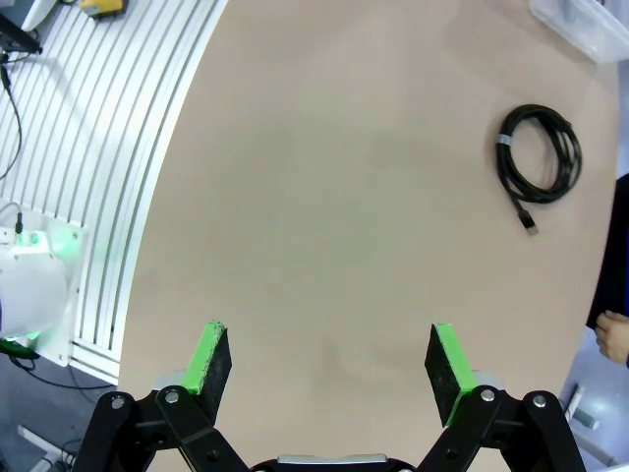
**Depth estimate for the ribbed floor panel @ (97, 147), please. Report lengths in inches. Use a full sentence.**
Measured from the camera, the ribbed floor panel @ (97, 147) is 18.7 in away.

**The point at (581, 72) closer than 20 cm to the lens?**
No

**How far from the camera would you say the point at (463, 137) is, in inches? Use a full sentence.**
Seen from the camera, the point at (463, 137) lies at a depth of 14.7 in.

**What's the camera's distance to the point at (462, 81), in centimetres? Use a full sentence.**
In this image, the depth of the point at (462, 81) is roughly 36.9 cm.

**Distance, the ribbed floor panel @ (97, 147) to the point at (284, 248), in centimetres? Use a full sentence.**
The segment joining the ribbed floor panel @ (97, 147) and the point at (284, 248) has a length of 36.8 cm.

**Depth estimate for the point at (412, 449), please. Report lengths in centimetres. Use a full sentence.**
In this image, the depth of the point at (412, 449) is roughly 39.2 cm.

